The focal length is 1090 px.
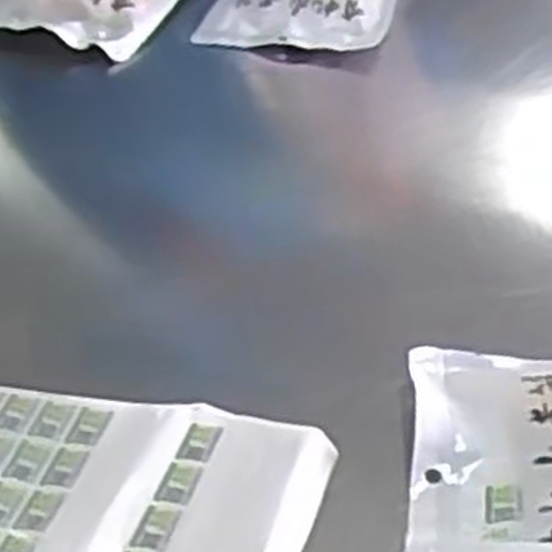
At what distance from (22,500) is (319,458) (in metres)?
0.140

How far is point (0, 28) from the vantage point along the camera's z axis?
3.025 ft

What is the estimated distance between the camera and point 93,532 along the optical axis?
0.490 m

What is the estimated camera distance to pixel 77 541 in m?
0.486

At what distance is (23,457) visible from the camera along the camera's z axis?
1.748ft

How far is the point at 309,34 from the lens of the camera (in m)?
0.929

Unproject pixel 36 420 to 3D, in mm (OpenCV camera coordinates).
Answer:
(-120, 72, 552)

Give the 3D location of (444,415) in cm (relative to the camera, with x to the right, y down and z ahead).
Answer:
(8.5, 7.0, 54.8)

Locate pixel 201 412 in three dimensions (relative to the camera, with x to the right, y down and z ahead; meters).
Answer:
(-0.037, 0.068, 0.548)

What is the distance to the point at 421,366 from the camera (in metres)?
0.579

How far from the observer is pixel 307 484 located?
1.660 feet

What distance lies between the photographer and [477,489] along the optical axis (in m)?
0.509

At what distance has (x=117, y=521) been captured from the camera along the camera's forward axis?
494mm
